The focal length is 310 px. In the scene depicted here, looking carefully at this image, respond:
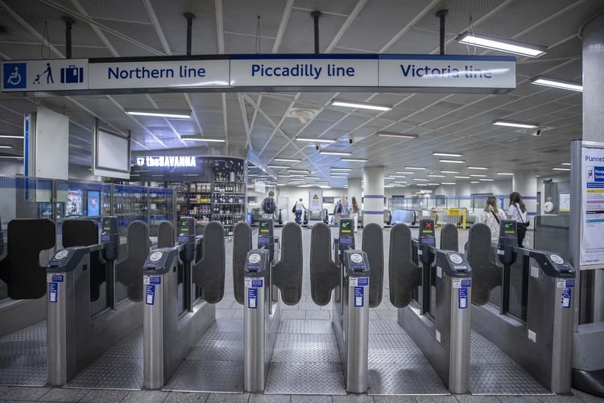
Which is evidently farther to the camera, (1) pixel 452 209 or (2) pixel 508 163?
(1) pixel 452 209

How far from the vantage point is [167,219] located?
8562mm

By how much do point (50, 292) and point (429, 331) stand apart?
127 inches

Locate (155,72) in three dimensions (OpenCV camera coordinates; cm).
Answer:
(-133, -117, 279)

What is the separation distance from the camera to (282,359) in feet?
9.20

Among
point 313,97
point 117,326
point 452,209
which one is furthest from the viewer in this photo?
point 452,209

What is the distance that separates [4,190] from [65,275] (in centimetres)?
240

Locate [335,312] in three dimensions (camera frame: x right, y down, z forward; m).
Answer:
(0.38, 1.25, 3.48)

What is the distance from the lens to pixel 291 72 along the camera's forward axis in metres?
2.78

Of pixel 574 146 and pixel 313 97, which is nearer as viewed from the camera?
pixel 574 146

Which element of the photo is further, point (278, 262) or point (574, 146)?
point (278, 262)

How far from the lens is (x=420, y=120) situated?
732cm

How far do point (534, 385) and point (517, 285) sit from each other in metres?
0.99

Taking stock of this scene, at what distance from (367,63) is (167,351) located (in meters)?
2.98

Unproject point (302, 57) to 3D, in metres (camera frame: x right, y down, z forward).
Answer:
(0.00, -1.30, 2.79)

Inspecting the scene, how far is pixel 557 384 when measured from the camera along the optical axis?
2.36m

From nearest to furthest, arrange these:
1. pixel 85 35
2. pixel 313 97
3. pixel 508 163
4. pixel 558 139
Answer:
pixel 85 35, pixel 313 97, pixel 558 139, pixel 508 163

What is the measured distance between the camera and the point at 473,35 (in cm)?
366

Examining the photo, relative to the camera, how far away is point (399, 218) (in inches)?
805

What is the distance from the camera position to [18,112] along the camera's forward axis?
273 inches

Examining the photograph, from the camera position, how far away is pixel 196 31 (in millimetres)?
3709

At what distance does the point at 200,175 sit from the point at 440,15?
33.0 feet

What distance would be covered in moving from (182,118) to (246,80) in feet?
17.4
